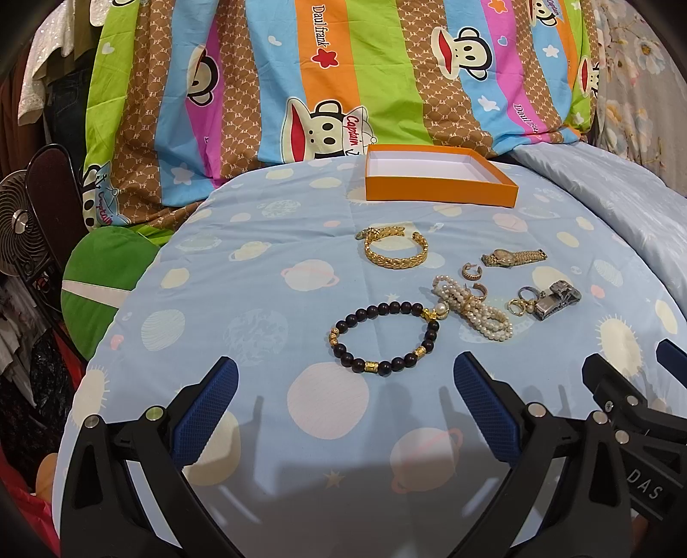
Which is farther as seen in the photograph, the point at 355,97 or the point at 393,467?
the point at 355,97

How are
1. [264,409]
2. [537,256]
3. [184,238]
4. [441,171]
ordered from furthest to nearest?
[441,171], [184,238], [537,256], [264,409]

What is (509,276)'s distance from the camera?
197 mm

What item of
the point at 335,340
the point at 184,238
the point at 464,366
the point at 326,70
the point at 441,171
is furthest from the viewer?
the point at 326,70

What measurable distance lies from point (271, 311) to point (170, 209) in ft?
1.682

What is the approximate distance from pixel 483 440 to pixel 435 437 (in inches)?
1.08

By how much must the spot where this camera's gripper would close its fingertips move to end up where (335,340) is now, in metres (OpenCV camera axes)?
(-0.005, 0.005, 0.035)

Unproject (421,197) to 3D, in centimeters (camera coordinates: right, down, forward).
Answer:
(9.8, -10.1, 30.9)

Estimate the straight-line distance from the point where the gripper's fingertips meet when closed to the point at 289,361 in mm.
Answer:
49

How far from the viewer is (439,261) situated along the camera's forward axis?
0.728ft

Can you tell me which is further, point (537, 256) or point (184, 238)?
point (184, 238)

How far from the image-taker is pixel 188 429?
0.063 m

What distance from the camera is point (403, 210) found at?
0.970 ft

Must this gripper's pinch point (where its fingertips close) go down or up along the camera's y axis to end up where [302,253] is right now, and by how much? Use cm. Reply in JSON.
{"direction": "up", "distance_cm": 5.9}

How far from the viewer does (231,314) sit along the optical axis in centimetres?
19.5

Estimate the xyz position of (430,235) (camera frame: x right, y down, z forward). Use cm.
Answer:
(8.8, -4.4, 25.3)

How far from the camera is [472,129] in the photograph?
0.492 metres

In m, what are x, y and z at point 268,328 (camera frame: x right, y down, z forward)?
(-0.053, 0.036, 0.182)

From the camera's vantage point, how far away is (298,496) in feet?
0.315

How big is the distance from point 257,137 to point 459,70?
22.46 inches

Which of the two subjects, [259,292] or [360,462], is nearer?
[360,462]

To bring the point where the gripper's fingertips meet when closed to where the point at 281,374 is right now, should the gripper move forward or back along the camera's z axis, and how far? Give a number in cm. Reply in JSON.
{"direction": "forward", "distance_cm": 2.2}

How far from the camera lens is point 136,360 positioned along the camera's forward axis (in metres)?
0.160

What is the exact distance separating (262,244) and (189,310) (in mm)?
104

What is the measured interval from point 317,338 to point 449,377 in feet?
0.290

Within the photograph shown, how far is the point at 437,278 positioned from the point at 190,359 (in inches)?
7.53

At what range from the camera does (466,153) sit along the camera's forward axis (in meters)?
0.432
